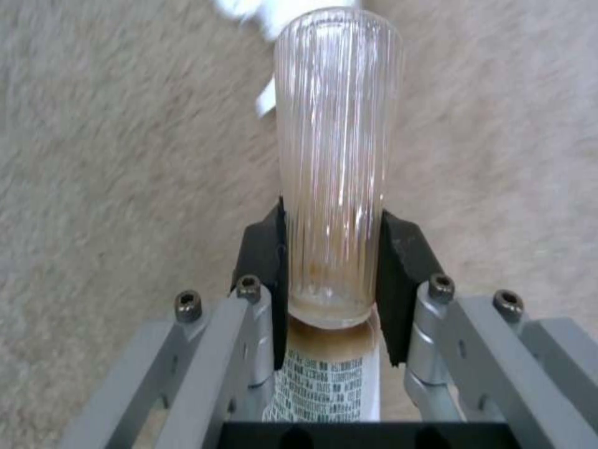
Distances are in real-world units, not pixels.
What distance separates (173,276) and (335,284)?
0.07m

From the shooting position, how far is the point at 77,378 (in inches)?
4.80

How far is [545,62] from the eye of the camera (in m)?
0.19

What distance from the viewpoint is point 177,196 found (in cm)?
13.7

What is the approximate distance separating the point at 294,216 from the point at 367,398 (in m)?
0.06

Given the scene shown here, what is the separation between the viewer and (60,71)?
131 mm

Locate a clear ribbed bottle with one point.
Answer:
(336, 156)

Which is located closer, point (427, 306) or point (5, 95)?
point (427, 306)

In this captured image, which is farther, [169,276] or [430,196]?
[430,196]

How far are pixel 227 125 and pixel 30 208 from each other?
0.277ft

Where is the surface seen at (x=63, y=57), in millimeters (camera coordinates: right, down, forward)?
(-104, -54, 132)

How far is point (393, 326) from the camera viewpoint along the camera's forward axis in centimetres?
10.0

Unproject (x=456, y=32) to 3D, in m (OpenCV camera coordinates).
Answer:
(0.091, -0.083, 0.177)

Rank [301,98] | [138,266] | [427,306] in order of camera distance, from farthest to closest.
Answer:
1. [138,266]
2. [301,98]
3. [427,306]

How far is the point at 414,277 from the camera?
9.1 cm

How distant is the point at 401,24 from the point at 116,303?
0.591ft

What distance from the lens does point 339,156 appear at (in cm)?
10.7

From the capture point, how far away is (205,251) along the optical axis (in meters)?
0.14
